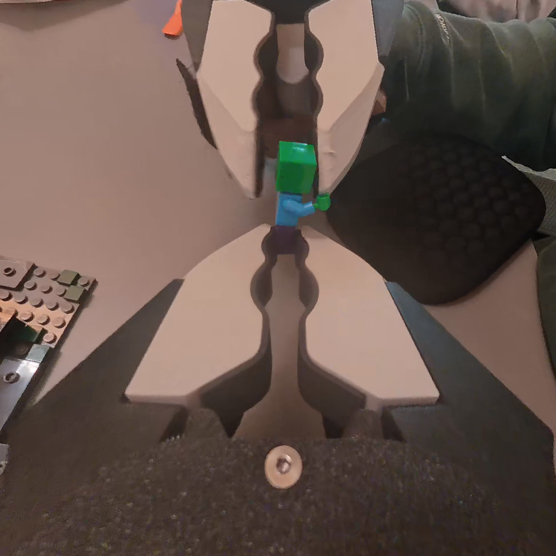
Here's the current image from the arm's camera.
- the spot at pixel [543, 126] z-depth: 10 inches
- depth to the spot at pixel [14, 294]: 7 inches
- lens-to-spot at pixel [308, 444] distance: 2 inches
